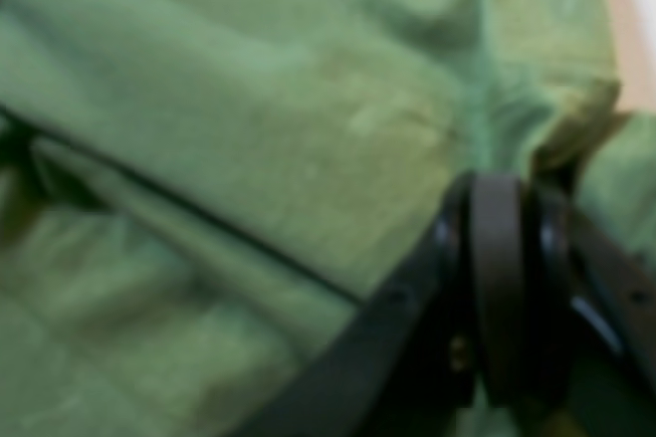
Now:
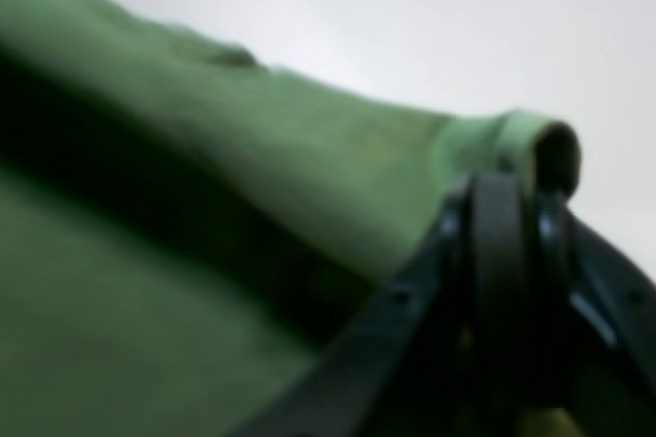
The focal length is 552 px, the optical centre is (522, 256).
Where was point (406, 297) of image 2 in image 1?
on the gripper
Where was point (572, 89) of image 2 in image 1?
out of view
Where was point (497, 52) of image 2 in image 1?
out of view
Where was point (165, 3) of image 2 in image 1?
out of view
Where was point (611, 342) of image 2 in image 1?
on the gripper
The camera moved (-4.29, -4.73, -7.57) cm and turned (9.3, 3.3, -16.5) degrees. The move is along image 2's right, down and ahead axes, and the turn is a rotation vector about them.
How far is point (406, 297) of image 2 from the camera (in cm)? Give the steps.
Match in image 1: it moves with the camera, so can't triangulate
Depth ≈ 8.5 cm
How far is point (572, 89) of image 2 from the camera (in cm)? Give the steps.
Match in image 1: out of view, so can't triangulate
Depth ≈ 26.2 cm
